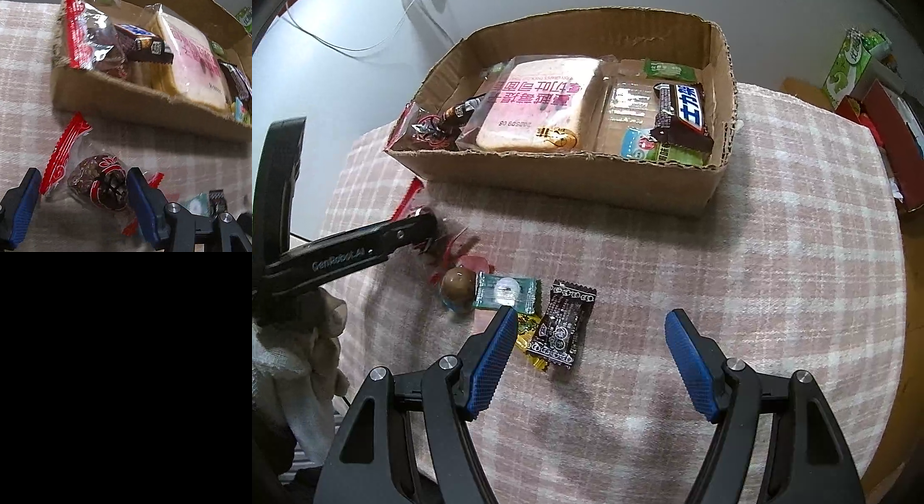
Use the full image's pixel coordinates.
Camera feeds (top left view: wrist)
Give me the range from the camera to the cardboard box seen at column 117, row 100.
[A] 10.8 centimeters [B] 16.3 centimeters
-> A
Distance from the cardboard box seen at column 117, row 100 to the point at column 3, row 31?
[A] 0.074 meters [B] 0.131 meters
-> B
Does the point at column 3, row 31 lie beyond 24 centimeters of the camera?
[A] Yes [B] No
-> B
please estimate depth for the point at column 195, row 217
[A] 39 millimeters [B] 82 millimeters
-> B
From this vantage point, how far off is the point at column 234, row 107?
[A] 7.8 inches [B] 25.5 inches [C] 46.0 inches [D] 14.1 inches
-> A
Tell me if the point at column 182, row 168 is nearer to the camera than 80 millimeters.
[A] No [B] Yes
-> A
